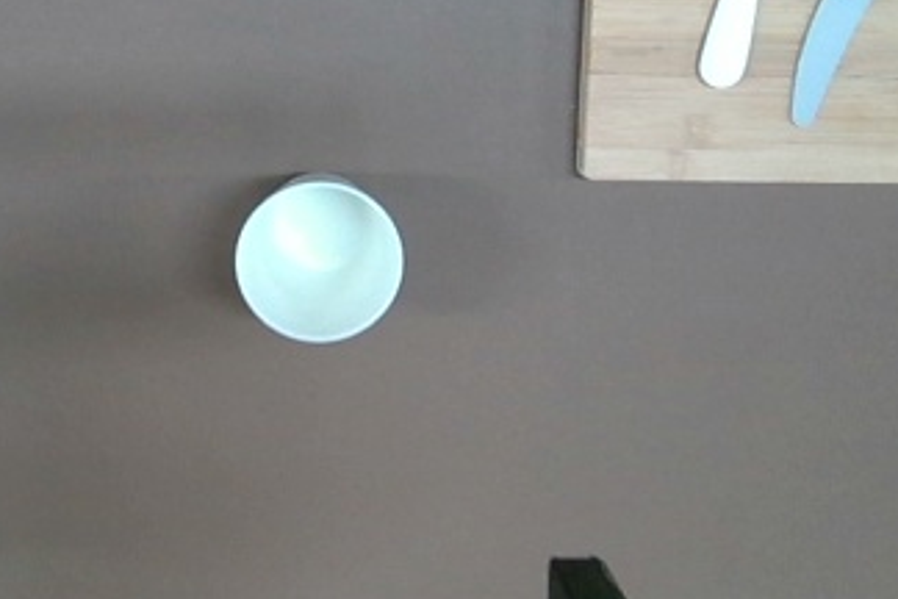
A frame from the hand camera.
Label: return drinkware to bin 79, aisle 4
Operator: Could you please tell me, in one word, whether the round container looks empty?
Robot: Yes
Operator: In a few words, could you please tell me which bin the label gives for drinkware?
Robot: Bin 79
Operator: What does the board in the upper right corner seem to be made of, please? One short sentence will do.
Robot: It seems to be made of light wood, possibly bamboo.
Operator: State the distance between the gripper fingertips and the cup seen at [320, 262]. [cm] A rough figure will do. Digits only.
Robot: 40
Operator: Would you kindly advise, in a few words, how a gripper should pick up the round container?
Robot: Grip the rim or sides gently.
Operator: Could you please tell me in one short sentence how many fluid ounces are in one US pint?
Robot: There are 16 US fluid ounces in one US pint.
